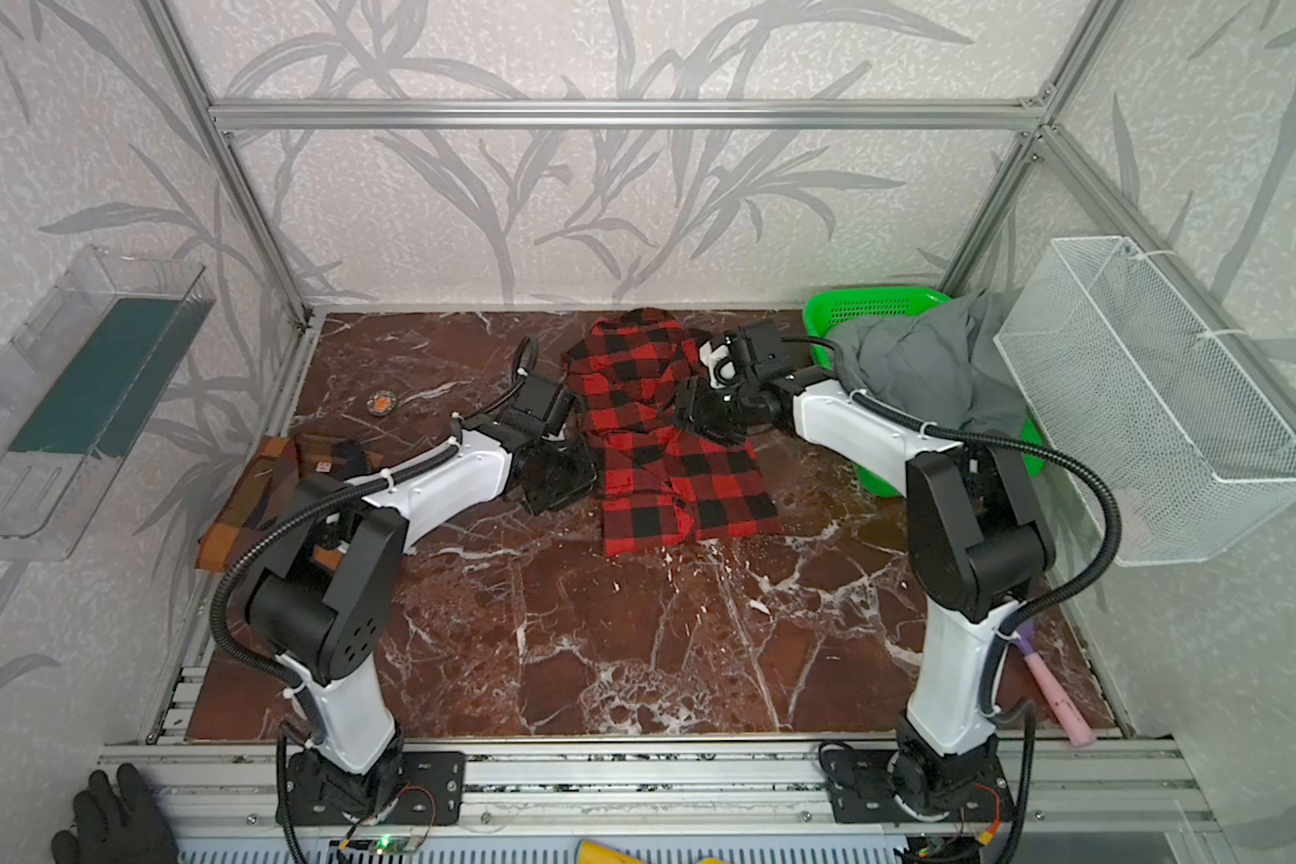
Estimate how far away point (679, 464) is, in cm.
98.2
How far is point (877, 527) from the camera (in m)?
0.978
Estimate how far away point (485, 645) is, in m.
0.864
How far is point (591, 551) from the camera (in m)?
0.947
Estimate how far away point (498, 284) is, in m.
1.257
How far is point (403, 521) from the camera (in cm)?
49.9
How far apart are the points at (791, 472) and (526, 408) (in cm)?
47.7
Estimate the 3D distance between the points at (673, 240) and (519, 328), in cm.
31.8
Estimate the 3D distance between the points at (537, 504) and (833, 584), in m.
0.425
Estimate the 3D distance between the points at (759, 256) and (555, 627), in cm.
72.5
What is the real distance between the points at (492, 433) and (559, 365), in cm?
48.0
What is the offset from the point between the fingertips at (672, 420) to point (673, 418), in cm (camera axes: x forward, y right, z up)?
-7.8, -0.8, 0.8
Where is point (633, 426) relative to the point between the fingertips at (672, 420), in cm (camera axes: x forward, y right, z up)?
6.0, -5.2, -1.5
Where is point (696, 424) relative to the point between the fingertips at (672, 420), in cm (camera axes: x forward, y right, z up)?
-10.0, 2.0, 0.3
